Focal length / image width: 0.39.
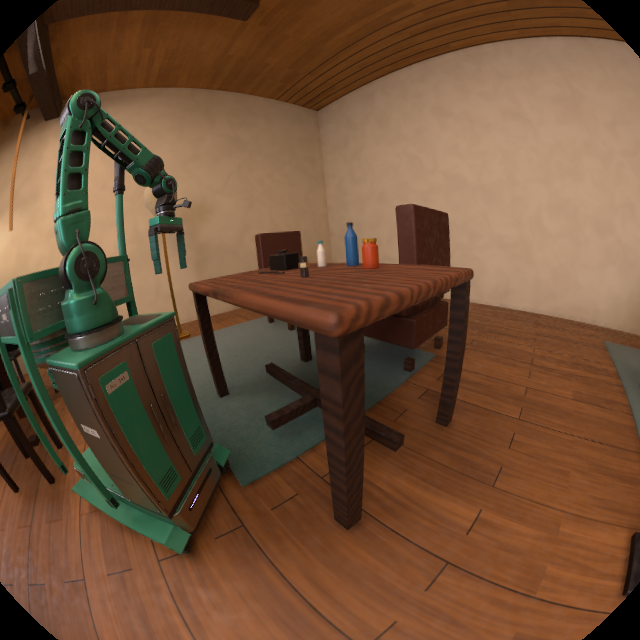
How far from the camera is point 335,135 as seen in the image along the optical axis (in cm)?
431.7

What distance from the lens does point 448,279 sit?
71.9 cm

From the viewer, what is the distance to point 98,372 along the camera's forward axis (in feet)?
1.269

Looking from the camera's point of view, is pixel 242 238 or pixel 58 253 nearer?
pixel 58 253

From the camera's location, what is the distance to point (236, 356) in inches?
87.25

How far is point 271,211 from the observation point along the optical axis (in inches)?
169.69

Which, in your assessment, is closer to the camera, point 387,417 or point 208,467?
point 208,467

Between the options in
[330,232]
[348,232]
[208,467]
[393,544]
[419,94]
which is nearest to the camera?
[393,544]

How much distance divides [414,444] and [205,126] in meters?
5.076

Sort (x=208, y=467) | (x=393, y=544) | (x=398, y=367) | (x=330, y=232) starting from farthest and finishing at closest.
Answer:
(x=330, y=232) > (x=398, y=367) > (x=208, y=467) > (x=393, y=544)

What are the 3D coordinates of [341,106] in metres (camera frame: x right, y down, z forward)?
(0.456, -4.530, 3.915)

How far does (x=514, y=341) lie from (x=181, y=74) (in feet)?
19.394

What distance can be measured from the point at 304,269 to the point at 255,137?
4.462 m

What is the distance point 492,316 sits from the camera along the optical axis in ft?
8.642

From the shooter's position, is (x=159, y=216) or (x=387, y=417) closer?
(x=159, y=216)

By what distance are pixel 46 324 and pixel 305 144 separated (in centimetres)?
557.1

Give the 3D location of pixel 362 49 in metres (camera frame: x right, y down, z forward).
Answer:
(0.674, -4.291, 2.221)

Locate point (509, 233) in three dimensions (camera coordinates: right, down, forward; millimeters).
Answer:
(2609, -1191, 2594)

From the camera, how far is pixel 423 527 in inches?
24.15

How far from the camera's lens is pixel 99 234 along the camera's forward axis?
2.482 m

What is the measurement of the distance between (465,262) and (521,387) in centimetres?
254.6

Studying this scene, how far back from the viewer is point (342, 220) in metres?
4.924

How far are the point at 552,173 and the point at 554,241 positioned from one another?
925 millimetres
